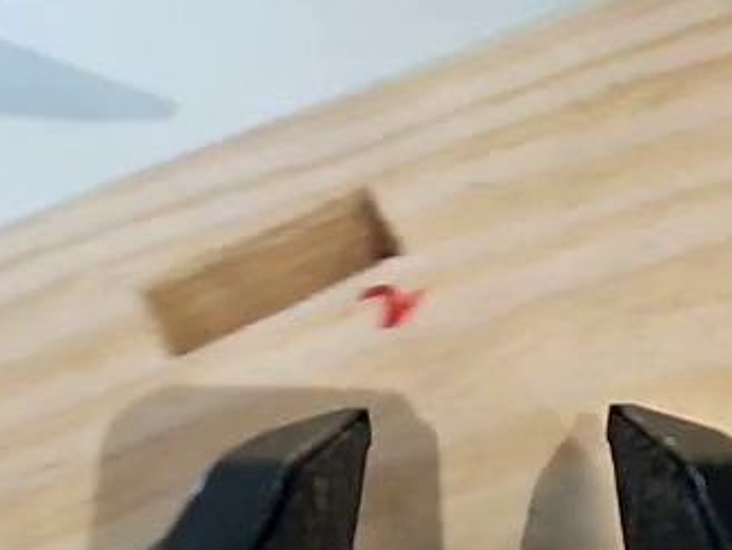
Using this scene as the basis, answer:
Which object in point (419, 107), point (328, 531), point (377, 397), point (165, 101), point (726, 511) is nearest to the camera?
point (726, 511)

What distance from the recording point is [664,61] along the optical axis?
13.1cm

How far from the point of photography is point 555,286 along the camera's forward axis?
0.113m

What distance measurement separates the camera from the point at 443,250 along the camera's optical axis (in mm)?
117

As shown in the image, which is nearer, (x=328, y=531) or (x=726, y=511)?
(x=726, y=511)

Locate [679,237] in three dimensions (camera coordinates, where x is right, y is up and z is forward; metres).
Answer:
(0.055, 0.007, 0.115)

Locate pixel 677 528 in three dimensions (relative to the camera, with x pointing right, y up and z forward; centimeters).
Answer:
(3.2, -2.6, 6.4)

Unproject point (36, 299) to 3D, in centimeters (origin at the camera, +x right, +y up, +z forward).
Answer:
(-5.0, -0.5, 11.6)

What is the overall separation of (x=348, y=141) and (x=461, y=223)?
25 mm

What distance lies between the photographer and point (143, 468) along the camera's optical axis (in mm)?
105

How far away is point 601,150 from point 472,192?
0.026 m

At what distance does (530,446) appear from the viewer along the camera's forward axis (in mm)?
102

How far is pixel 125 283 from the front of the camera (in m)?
0.117

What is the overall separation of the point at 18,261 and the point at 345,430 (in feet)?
0.203

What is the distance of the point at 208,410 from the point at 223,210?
0.034 metres

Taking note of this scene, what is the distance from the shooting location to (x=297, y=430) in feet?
0.298

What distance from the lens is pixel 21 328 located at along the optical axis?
0.114m

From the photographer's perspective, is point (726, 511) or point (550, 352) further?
point (550, 352)

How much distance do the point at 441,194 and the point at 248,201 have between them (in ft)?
0.107

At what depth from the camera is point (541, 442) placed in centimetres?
10.2

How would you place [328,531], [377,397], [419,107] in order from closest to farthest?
[328,531]
[377,397]
[419,107]

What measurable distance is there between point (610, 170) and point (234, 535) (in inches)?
3.62

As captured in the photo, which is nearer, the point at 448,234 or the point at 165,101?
the point at 448,234
